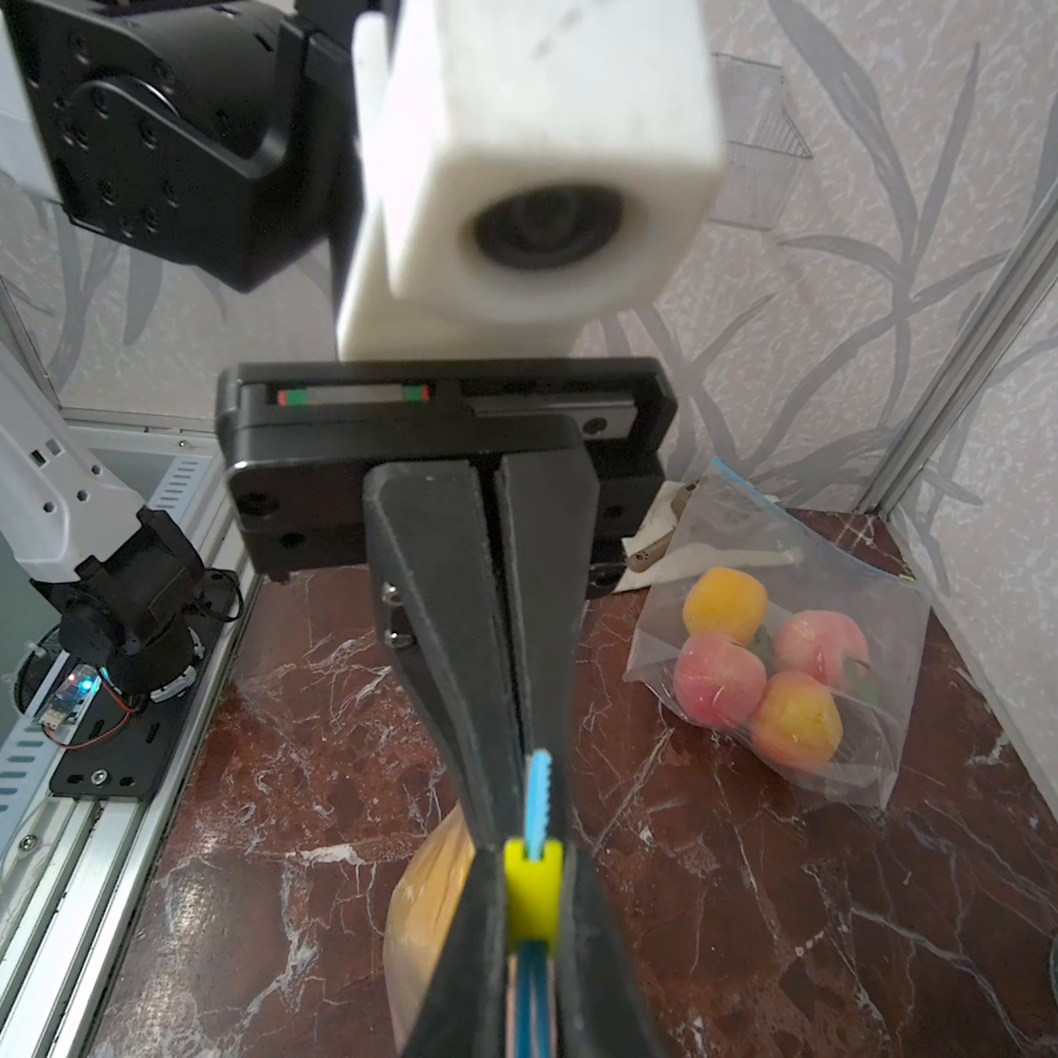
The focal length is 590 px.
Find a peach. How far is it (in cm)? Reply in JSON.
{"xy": [719, 674], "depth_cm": 47.5}
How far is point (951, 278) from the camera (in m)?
0.600
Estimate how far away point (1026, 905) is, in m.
0.454
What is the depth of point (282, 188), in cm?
16.6
